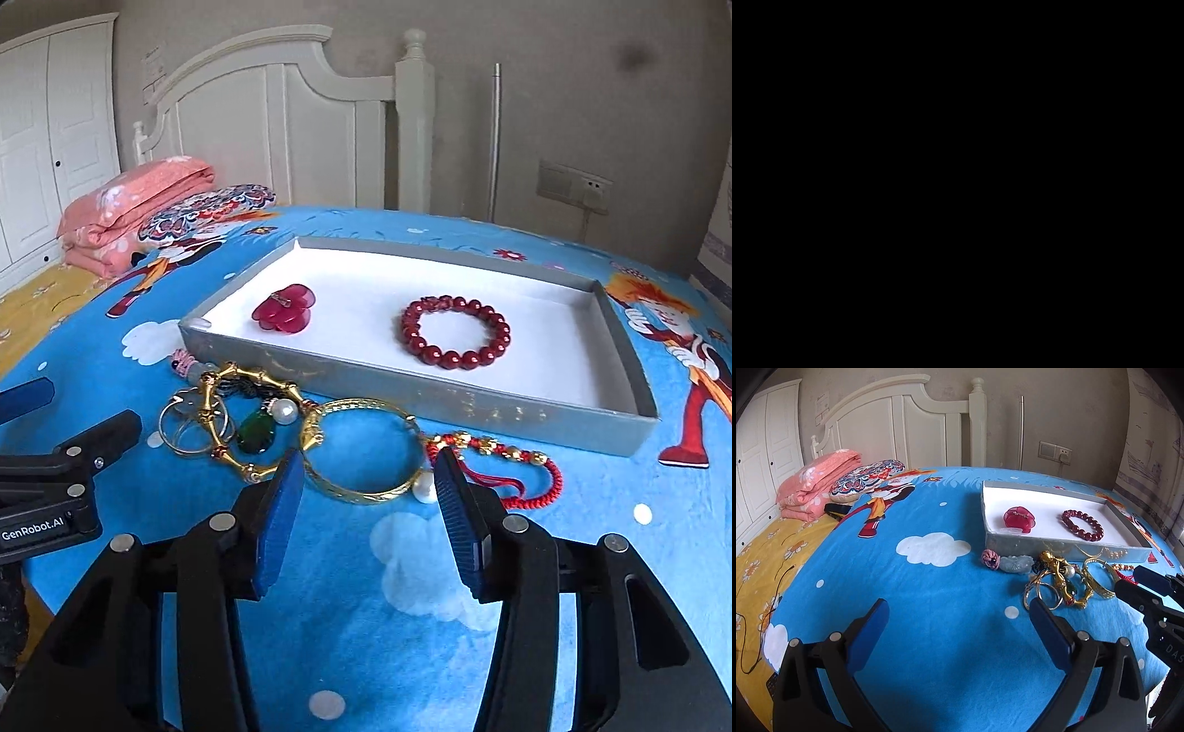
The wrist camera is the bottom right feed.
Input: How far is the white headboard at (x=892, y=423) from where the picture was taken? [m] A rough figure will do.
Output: 0.72
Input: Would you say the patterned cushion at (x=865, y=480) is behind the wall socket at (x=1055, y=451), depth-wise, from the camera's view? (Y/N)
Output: N
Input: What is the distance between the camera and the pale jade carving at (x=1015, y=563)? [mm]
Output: 162
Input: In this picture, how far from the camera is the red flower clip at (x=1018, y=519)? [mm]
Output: 201
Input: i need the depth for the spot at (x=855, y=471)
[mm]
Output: 658
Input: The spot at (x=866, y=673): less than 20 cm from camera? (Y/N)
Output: Y
